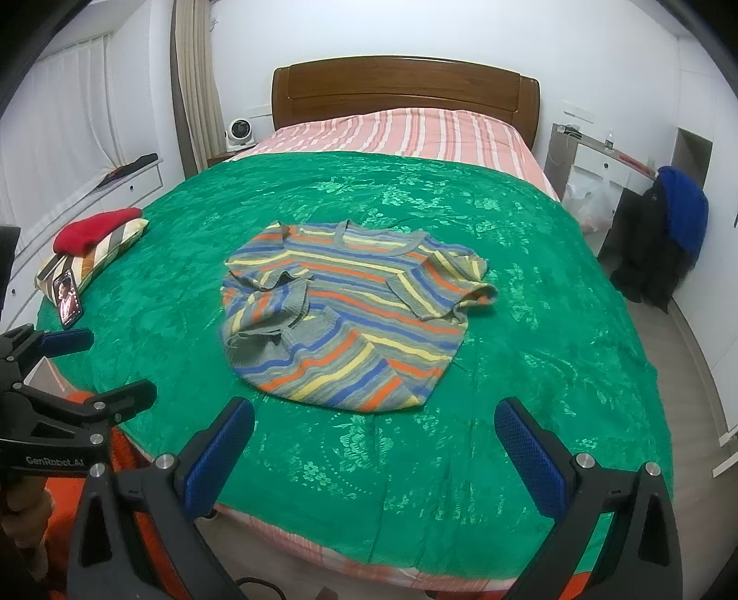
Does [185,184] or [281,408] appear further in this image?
[185,184]

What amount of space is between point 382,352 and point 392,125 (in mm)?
1437

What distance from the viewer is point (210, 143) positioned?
180.7 cm

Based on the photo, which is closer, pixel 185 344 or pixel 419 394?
pixel 419 394

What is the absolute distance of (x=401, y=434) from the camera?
26.9cm

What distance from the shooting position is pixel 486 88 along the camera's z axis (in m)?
1.217

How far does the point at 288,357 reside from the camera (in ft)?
0.998

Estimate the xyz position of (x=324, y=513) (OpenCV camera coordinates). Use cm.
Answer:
(-4.2, 17.9, 21.2)

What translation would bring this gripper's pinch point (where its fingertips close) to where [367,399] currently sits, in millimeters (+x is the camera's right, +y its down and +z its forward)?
(-5, 48, 151)

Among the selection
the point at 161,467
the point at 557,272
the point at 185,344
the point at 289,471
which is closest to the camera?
the point at 161,467

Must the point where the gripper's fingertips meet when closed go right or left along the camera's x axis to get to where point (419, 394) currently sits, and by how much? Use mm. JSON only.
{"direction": "right", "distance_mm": 49}

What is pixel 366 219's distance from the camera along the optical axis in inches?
23.51

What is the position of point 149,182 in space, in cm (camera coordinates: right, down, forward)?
(-170.7, -101.8, 154.0)

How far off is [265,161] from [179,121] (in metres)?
1.514

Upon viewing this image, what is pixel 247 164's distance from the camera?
1033 millimetres

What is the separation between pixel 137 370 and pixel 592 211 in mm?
1908

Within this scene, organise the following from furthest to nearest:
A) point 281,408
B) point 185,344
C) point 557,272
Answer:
point 557,272
point 185,344
point 281,408

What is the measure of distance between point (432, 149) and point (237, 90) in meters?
1.766

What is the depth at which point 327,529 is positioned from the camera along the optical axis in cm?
20.2

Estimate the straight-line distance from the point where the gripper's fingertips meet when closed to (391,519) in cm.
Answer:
16.8

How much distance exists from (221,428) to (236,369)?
8.75 inches

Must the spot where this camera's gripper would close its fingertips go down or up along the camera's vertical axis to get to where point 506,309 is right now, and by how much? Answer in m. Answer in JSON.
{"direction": "up", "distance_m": 0.044}

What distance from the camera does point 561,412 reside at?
27.4 centimetres

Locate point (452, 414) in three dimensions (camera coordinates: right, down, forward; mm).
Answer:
(86, 106, 284)

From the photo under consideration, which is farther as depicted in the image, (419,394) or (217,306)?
(217,306)

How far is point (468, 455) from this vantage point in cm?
25.1

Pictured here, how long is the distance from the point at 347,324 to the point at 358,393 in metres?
0.095
